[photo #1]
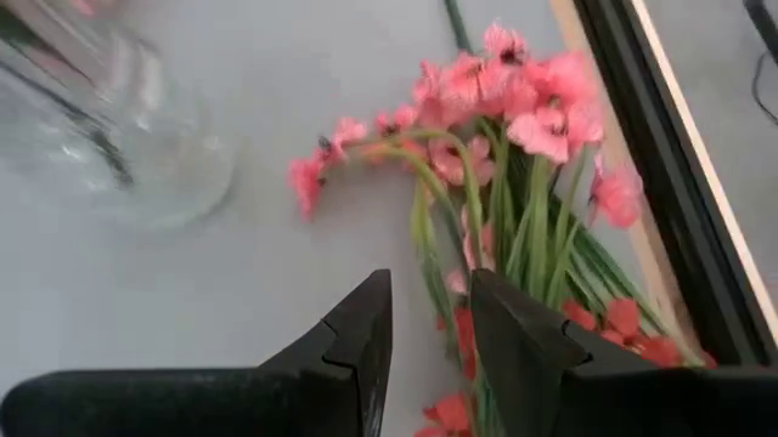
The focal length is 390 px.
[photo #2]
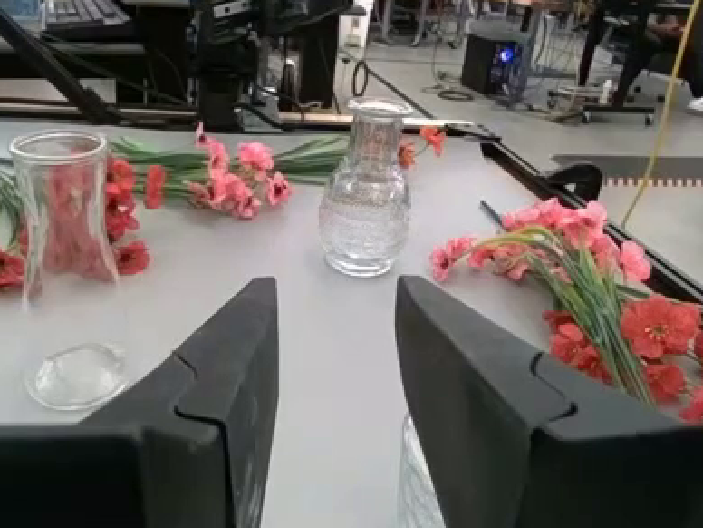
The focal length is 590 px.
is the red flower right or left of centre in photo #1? right
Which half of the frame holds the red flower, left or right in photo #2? right
